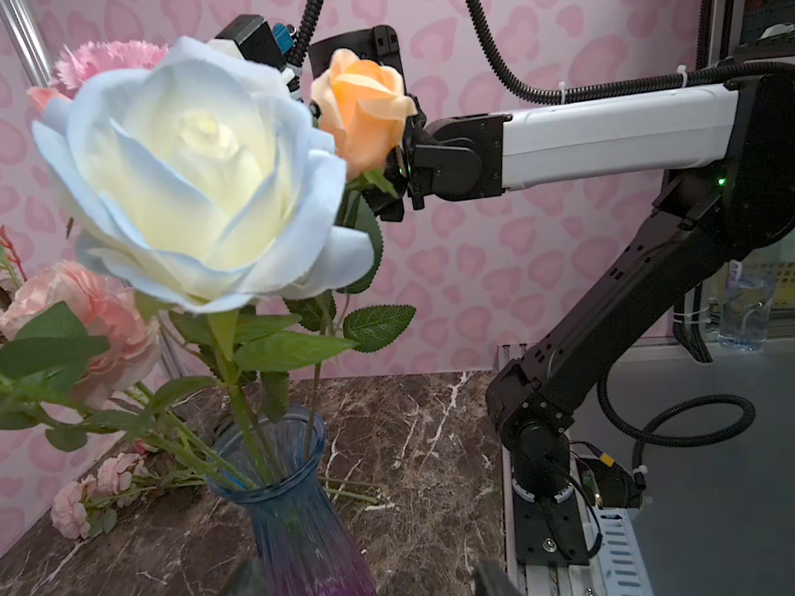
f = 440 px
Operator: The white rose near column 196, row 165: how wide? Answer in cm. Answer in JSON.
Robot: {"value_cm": 6.6}
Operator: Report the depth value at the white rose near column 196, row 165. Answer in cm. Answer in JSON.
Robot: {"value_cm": 10.7}
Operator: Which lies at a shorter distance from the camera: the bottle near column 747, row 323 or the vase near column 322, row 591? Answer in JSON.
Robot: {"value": "vase"}
